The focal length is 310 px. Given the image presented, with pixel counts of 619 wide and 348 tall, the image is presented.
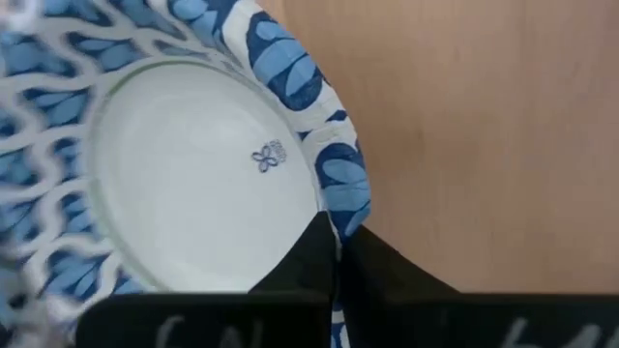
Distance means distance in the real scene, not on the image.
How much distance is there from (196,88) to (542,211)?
16.7cm

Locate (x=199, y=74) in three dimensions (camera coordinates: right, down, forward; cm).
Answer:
(-4.7, -4.3, 13.5)

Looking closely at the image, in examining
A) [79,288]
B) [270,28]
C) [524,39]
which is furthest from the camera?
[79,288]

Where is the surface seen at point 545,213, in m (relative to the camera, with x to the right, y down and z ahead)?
(0.110, 0.018, 0.143)

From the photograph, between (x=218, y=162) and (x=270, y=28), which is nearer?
(x=270, y=28)

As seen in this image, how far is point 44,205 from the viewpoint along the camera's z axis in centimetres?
14.5

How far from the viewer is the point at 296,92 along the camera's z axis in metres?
0.084

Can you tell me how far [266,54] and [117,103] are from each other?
9.8 centimetres

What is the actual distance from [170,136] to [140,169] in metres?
0.025

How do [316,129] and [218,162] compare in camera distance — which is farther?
[218,162]

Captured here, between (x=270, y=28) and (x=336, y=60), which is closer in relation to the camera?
(x=270, y=28)

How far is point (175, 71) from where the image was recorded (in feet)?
0.445

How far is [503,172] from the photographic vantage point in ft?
0.462

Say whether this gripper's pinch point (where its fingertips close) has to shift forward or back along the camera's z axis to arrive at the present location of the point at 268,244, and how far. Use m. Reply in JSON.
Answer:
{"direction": "forward", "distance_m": 0.042}

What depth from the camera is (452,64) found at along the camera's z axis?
0.430ft

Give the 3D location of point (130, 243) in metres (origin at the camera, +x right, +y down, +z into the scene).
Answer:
(-0.093, 0.036, 0.162)

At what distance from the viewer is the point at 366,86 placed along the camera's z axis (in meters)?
0.139

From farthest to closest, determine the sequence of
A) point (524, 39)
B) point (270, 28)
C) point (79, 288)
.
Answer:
1. point (79, 288)
2. point (524, 39)
3. point (270, 28)

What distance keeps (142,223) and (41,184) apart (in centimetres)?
4.7

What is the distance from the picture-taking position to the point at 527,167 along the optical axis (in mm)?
138

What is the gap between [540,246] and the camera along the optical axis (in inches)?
5.82

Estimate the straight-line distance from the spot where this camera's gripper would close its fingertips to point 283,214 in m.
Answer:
0.044

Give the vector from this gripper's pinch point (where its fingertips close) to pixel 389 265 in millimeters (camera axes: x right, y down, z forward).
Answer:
(7, 1, -41)

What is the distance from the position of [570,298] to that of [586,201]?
139 millimetres

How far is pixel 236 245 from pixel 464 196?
112mm

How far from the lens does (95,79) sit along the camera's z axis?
0.445ft

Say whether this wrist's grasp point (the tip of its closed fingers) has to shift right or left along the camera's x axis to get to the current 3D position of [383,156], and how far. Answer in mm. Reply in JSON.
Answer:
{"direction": "right", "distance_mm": 25}
